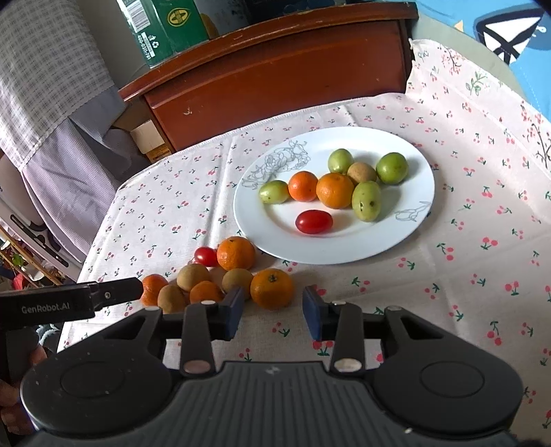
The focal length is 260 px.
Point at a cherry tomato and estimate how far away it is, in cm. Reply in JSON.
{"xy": [312, 221], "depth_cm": 21.1}
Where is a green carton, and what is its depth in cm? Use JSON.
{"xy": [165, 28], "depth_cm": 26.4}
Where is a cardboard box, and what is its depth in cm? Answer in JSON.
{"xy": [222, 17], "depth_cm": 33.1}
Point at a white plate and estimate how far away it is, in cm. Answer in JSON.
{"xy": [353, 239], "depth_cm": 19.7}
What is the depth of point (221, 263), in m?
0.217
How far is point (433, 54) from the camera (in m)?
0.239
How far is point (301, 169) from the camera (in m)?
0.290
